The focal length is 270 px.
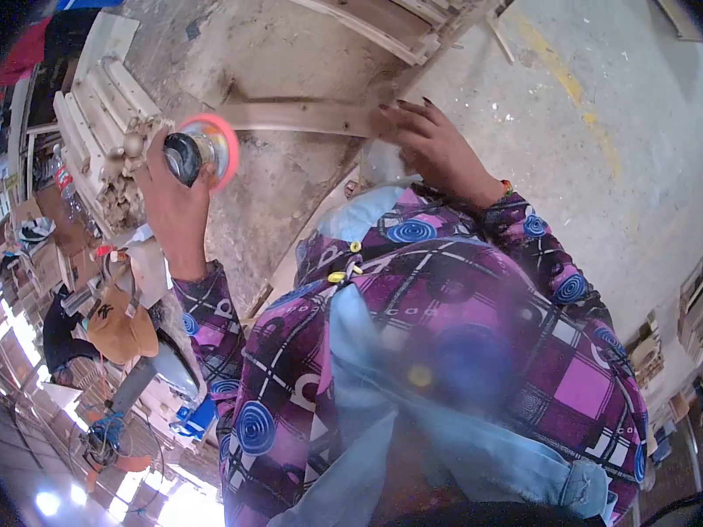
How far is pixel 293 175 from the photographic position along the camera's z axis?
400 millimetres

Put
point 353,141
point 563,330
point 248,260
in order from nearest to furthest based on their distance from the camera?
point 563,330
point 353,141
point 248,260

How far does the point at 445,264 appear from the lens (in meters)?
0.17

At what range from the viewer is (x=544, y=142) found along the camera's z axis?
94.7 cm

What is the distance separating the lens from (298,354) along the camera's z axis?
0.17 meters

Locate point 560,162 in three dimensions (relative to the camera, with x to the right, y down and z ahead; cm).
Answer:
(103.1, -51.3, 97.1)

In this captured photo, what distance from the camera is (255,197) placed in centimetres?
42.8

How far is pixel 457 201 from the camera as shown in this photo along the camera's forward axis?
30.0 cm

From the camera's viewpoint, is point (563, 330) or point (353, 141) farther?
point (353, 141)

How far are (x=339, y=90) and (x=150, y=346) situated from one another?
0.78 m

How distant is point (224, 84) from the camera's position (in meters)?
0.34

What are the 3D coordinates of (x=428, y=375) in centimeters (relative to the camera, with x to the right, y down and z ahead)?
(4.1, 6.0, 13.3)

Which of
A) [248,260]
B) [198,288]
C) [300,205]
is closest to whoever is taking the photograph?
[198,288]

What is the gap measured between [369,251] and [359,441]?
7.53 inches

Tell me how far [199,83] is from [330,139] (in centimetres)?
27.7

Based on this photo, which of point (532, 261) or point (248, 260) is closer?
point (532, 261)

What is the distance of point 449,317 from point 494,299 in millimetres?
31

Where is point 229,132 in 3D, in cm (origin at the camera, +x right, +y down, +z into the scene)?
(-16.3, -17.4, 30.2)

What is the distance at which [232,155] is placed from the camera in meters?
0.31

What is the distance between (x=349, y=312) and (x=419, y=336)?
1.84 inches

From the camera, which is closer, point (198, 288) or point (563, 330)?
point (563, 330)

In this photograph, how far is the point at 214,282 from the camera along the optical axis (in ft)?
0.90

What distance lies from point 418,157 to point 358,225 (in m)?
0.11
